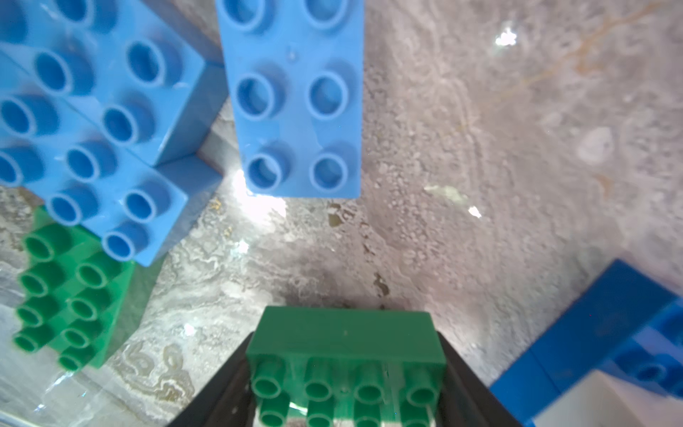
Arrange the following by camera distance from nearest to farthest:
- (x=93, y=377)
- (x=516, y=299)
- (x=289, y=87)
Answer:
(x=289, y=87)
(x=516, y=299)
(x=93, y=377)

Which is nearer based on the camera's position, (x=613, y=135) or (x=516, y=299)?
(x=613, y=135)

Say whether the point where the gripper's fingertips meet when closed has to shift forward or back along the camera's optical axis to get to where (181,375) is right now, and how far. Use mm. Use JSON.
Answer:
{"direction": "forward", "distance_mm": 34}

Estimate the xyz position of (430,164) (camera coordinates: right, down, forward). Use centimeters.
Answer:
(2.9, -1.4, 7.9)

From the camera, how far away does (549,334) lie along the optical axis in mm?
99

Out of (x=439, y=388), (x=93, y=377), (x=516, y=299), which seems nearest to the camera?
(x=439, y=388)

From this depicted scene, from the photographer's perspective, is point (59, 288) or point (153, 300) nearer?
point (59, 288)

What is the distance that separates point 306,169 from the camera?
0.062 metres

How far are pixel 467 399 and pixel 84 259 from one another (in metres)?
0.117

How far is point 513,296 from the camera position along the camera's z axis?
9.6 cm

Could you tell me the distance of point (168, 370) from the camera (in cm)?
12.8

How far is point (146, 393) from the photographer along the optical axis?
13.7 cm

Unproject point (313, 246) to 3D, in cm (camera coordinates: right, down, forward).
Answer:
(-1.1, 1.3, 9.4)

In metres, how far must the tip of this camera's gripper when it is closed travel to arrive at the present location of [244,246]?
0.054

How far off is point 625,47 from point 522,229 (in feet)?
0.175

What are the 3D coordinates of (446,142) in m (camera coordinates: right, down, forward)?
(0.033, -0.020, 0.076)

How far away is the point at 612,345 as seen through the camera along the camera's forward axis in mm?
79

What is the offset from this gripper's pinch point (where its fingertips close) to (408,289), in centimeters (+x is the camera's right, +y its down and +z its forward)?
(2.7, -2.0, 0.3)

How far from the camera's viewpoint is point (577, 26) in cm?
6.4

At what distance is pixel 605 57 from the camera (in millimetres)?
66

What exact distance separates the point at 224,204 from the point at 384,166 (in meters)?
0.060

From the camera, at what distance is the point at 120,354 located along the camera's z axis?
126 millimetres

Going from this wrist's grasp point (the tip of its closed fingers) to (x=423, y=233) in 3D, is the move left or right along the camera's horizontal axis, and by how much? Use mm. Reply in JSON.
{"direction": "right", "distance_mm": 29}

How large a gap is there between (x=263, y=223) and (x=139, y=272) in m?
0.046

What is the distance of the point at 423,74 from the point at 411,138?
17 mm

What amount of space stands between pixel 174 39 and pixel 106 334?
0.342ft

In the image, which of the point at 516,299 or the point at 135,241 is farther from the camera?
the point at 516,299
